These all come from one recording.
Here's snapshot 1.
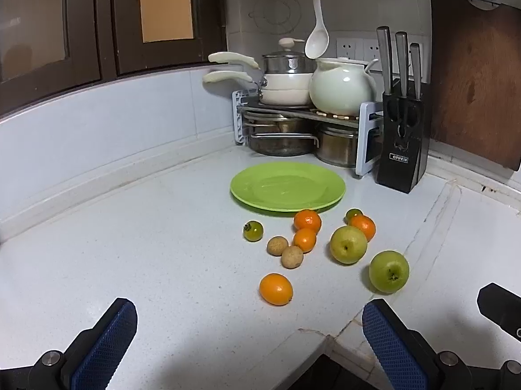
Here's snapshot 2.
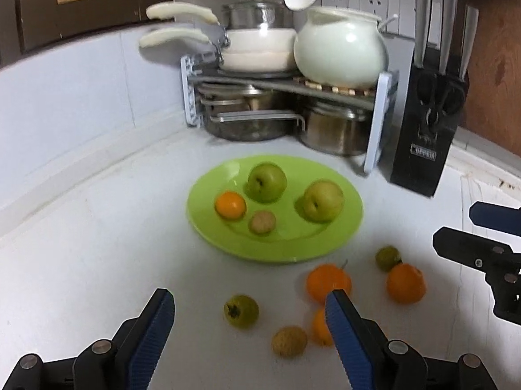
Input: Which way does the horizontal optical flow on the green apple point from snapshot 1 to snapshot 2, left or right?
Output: left
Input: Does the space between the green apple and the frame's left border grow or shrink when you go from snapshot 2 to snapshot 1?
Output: grow
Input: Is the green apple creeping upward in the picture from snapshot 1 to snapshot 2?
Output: yes
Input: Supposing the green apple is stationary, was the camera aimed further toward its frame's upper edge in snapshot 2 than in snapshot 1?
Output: no
